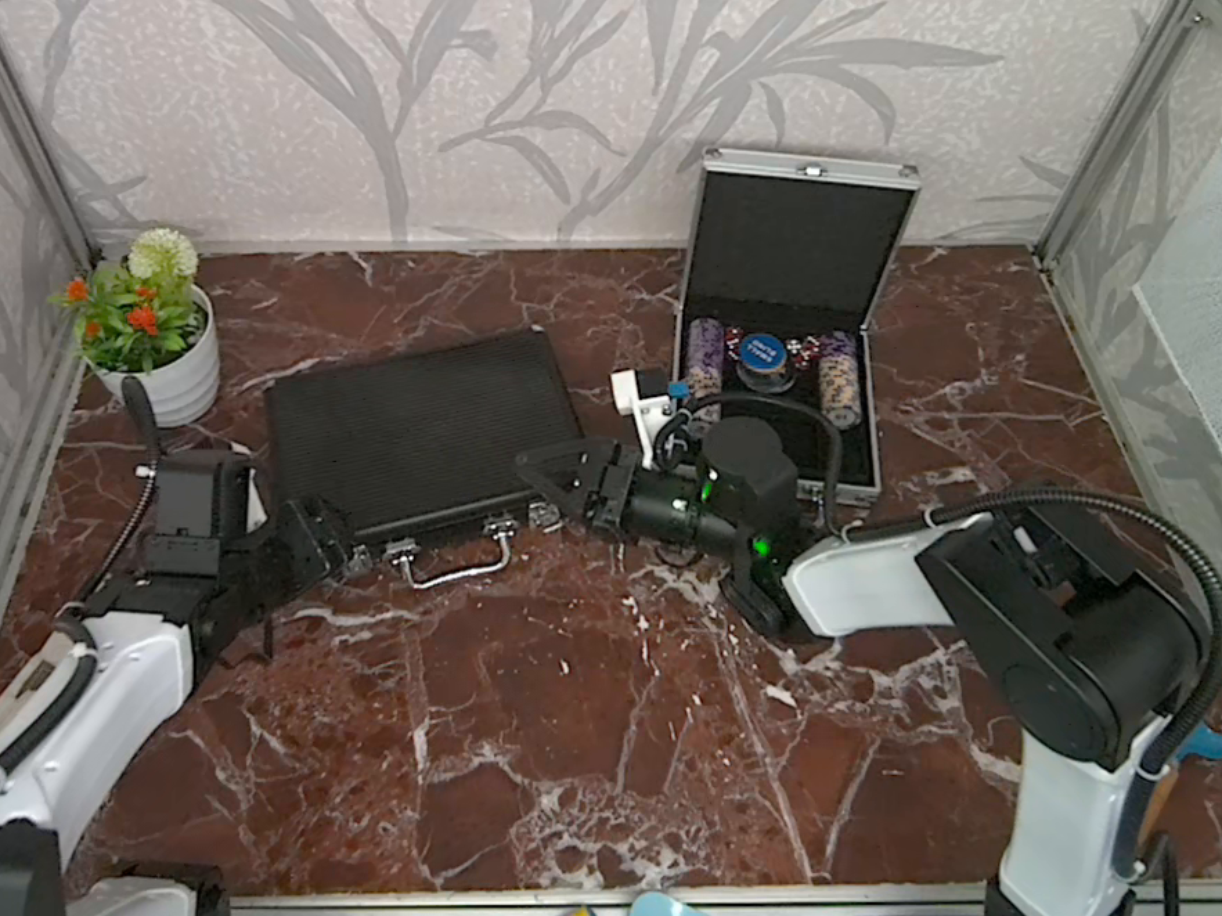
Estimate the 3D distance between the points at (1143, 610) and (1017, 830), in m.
0.20
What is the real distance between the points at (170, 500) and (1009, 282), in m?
0.98
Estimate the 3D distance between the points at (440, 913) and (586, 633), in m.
0.26
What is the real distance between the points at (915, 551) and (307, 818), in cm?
53.6
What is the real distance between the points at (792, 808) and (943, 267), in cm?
67.4
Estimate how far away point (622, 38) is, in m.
1.06
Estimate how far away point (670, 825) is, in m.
0.82
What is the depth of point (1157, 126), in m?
1.09
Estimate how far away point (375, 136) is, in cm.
114.7
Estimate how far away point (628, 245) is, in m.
1.26
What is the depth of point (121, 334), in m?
0.95
